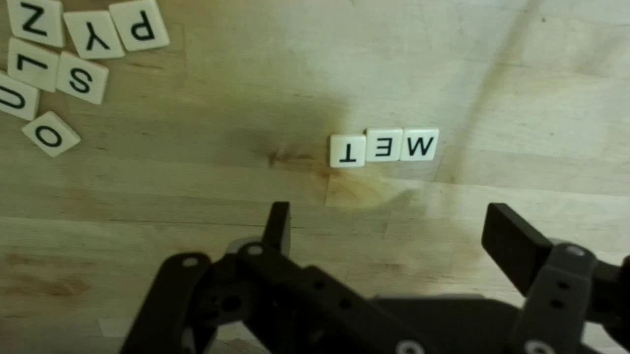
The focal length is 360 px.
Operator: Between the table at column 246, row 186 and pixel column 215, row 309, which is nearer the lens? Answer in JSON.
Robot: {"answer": "pixel column 215, row 309"}
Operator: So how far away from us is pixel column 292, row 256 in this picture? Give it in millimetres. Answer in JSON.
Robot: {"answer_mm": 237}
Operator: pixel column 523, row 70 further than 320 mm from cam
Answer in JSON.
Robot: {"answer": false}
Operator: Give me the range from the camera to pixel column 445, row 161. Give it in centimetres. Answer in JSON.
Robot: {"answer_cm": 20.1}
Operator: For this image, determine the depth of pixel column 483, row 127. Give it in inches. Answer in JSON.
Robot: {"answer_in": 7.5}
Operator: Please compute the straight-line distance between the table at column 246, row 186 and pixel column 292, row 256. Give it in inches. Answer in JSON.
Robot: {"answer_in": 2.5}
